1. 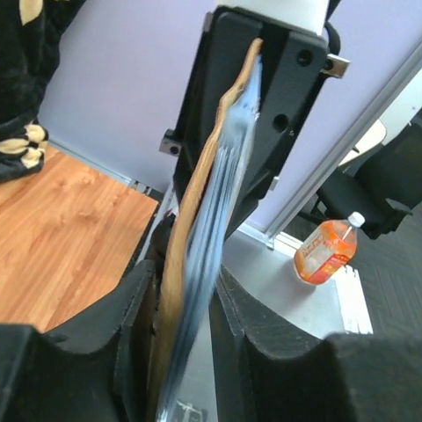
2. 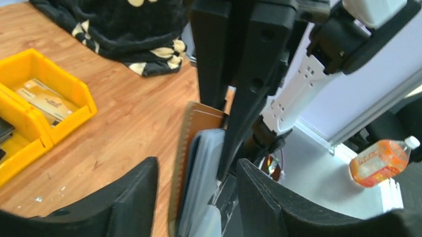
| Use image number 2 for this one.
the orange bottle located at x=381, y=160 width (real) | 11 cm. |
